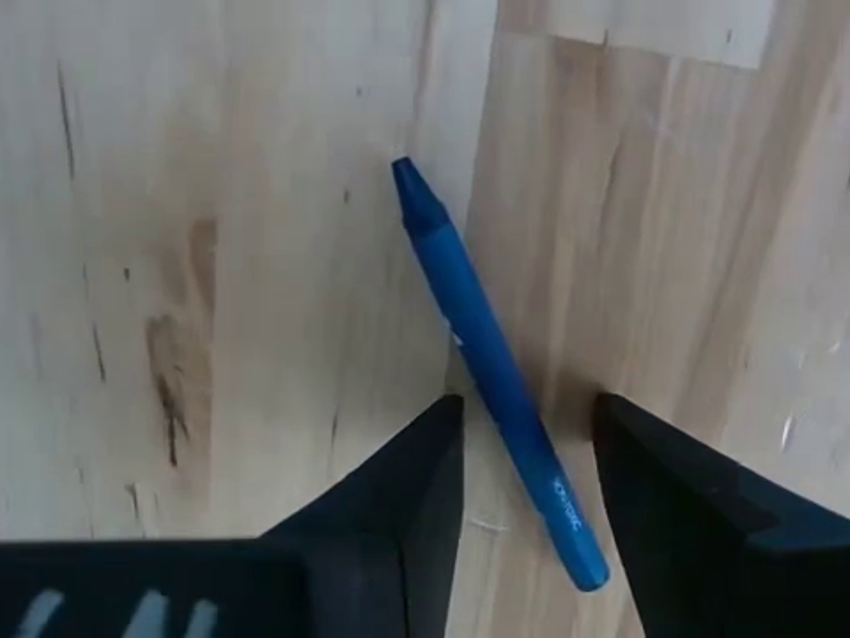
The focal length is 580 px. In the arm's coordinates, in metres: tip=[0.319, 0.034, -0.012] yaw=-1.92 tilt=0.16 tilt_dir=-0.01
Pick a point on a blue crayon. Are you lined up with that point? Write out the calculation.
Blue crayon: pixel (491, 374)
Spot straight below the gripper: (539, 420)
Gap right in the picture ≈ -0.009 m
Gap up in the picture ≈ 0.011 m
Picture right, in the arm's axes = (cos(yaw), sin(yaw)) = (cos(-1.92), sin(-1.92)) = (-0.342, -0.940)
Picture up, in the arm's axes = (-sin(yaw), cos(yaw)) = (0.940, -0.342)
Move = gap right · picture right + gap up · picture up = -0.009 · (-0.342, -0.940) + 0.011 · (0.940, -0.342) = (0.013, 0.005) m
Target = tip + move = (0.319, 0.034) + (0.013, 0.005) = (0.332, 0.039) m
Distance to move = √(0.013² + 0.005²) = 0.014 m
Lined up (within 0.02 m)? 0.014 < 0.02, so yes
